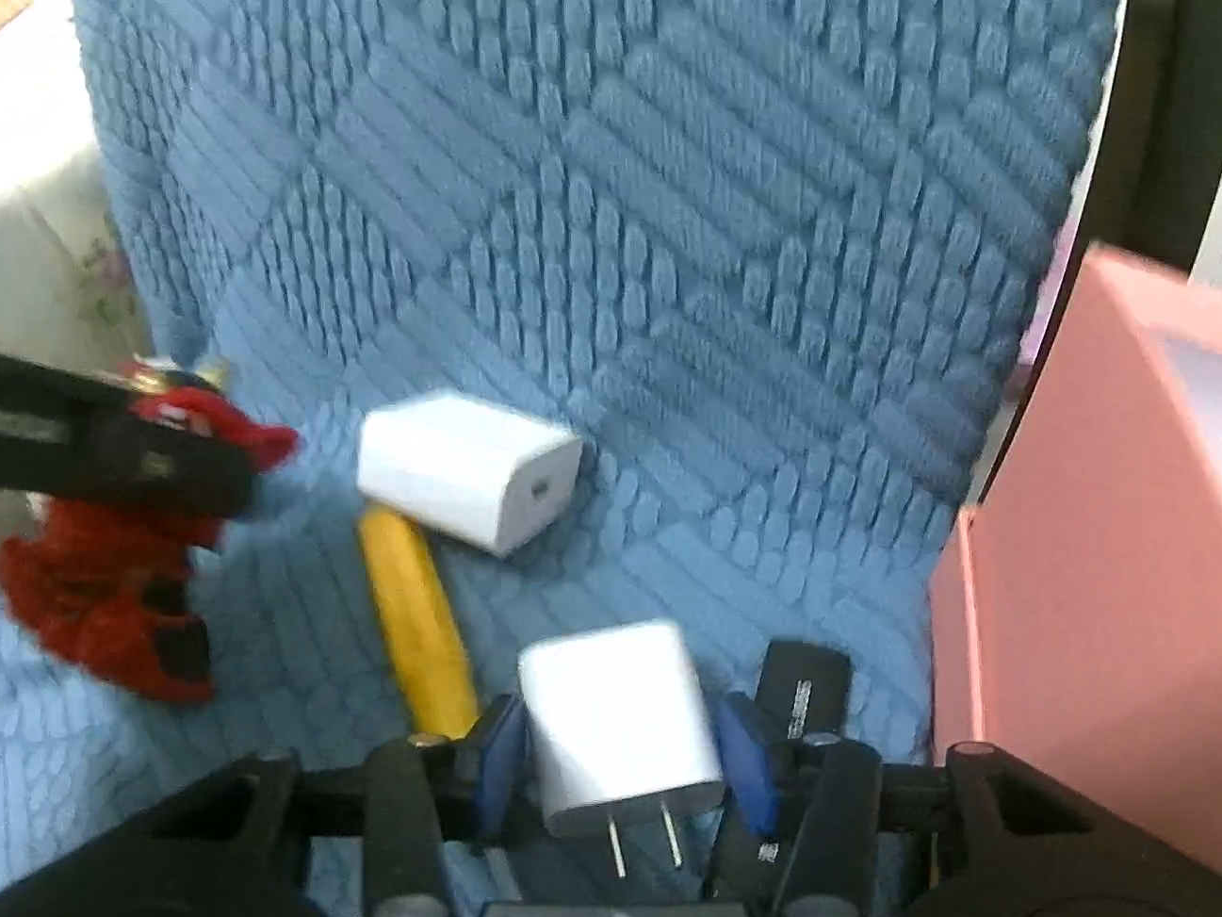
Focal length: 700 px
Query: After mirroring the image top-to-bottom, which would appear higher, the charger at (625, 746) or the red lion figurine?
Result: the charger
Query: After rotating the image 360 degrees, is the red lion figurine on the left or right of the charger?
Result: left
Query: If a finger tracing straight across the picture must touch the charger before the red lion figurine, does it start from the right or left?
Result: right
